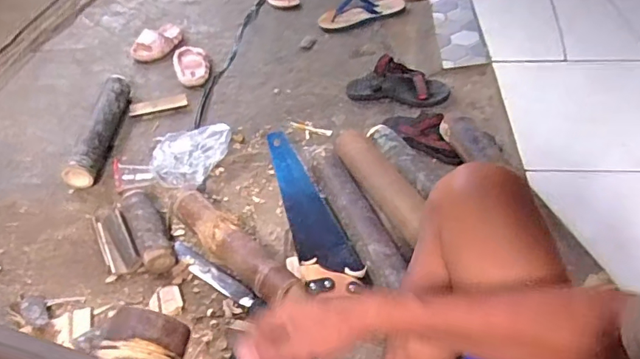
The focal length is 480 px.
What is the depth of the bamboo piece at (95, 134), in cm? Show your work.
Edges: (125, 80), (72, 189)
True size ≈ 29.3 cm
Size in the image = √((125 − 72)² + (189 − 80)²) = 121 px
Distance from the camera = focal length × true size ÷ size in the image = 480 × 29.3 ÷ 121 = 116.2 cm
